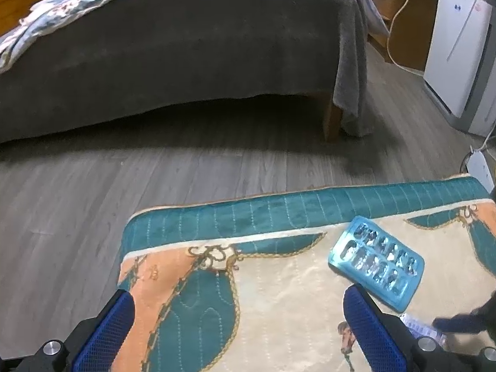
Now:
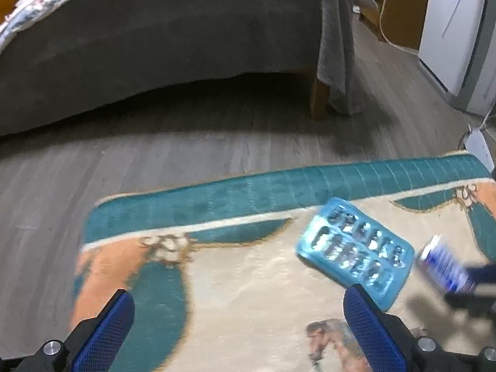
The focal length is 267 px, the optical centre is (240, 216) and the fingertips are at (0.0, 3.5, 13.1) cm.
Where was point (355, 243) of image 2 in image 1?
[376, 255]
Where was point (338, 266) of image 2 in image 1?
[363, 274]
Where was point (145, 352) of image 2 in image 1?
[194, 351]
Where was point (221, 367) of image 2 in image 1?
[265, 363]
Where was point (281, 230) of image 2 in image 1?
[314, 243]
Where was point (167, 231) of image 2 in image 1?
[214, 242]
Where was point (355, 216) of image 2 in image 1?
[376, 232]
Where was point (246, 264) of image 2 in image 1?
[285, 272]
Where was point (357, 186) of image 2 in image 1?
[376, 207]
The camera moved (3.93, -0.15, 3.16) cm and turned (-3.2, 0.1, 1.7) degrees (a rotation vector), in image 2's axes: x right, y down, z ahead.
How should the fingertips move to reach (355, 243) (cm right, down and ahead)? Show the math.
Same point in image 1: (376, 255)
Lens distortion: too large to triangulate
Estimated depth ≈ 21.0 cm
Right of the camera ≈ 9.7 cm
Down from the camera ≈ 2.3 cm
Offset = (right, down, depth) − fingertips = (9.7, 2.3, 21.0) − (0.0, 3.5, 13.1) = (9.7, -1.2, 7.9) cm
Would the fingertips close on that exact spot? no
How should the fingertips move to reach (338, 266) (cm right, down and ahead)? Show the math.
Same point in image 1: (363, 274)
Lens distortion: too large to triangulate
Estimated depth ≈ 20.6 cm
Right of the camera ≈ 8.1 cm
Down from the camera ≈ 4.1 cm
Offset = (right, down, depth) − fingertips = (8.1, 4.1, 20.6) − (0.0, 3.5, 13.1) = (8.1, 0.6, 7.5) cm
Would the fingertips close on that exact spot? no
